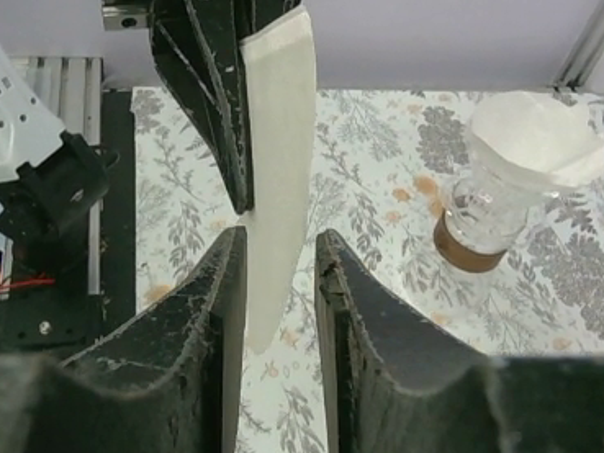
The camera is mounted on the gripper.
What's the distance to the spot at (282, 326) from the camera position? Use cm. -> 63.3 cm
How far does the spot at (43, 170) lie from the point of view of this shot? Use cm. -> 50.8 cm
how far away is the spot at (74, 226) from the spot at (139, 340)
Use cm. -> 53.0 cm
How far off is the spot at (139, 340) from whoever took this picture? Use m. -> 0.086 m
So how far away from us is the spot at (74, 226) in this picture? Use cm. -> 58.2 cm
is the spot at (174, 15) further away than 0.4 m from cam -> nope
